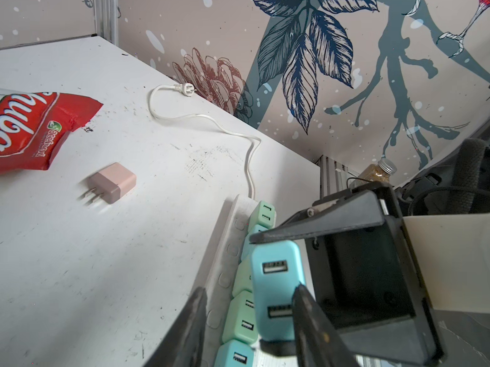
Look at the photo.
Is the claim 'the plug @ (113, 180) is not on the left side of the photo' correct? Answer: no
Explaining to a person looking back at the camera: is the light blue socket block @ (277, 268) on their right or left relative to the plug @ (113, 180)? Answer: left
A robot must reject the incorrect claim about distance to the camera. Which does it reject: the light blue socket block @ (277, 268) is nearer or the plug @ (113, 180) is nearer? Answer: the plug is nearer
